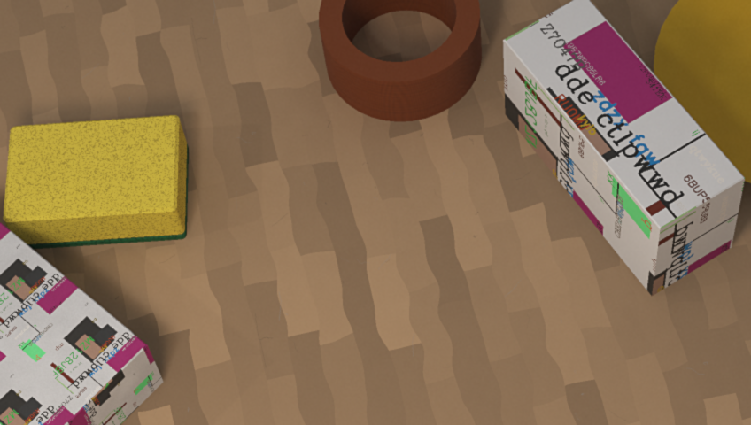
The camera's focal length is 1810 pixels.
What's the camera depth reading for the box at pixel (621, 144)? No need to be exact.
~1086 millimeters
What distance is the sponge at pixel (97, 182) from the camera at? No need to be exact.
~1157 millimeters
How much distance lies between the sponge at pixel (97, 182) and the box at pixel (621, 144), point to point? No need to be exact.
~334 millimeters
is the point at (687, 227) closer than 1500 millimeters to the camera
yep
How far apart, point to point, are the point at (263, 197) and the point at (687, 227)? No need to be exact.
~283 millimeters
